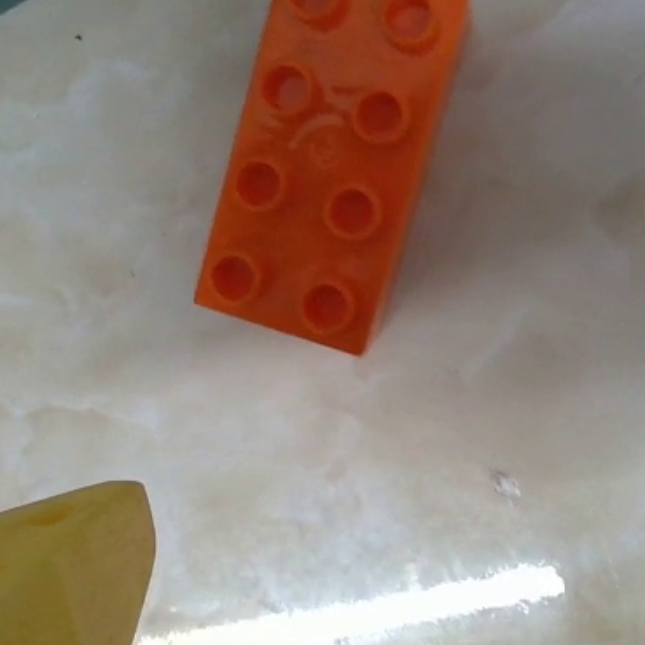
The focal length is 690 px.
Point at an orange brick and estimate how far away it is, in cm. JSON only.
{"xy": [334, 147], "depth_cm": 11.0}
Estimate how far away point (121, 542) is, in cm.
8.4
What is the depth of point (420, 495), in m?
0.136
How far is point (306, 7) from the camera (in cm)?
11.1
